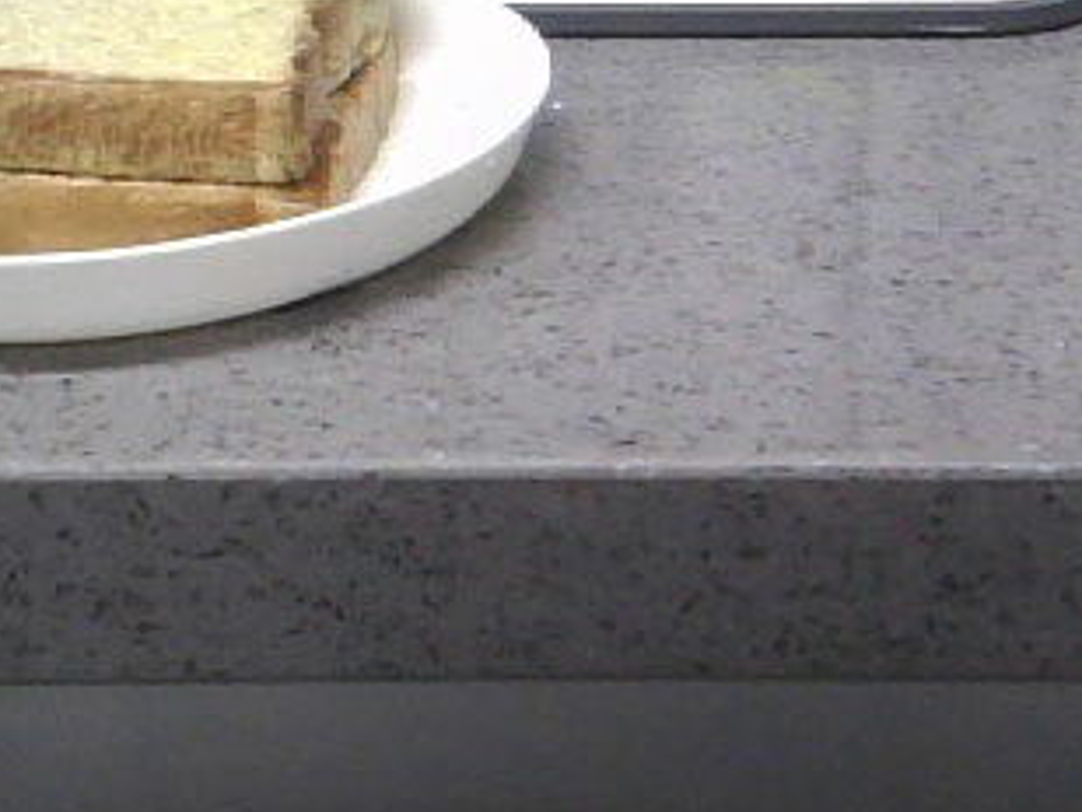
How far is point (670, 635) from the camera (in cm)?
26.9
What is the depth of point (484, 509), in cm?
26.1
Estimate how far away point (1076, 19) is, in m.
0.451
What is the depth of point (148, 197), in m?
0.300
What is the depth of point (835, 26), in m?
0.441
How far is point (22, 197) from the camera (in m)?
0.300
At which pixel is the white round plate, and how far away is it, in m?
(470, 85), 0.398 m
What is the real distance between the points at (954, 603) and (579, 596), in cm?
5.8
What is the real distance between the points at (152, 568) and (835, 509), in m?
0.104
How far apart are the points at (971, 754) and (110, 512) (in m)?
0.156
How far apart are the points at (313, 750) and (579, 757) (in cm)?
4.7
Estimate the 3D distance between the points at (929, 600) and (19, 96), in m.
0.175
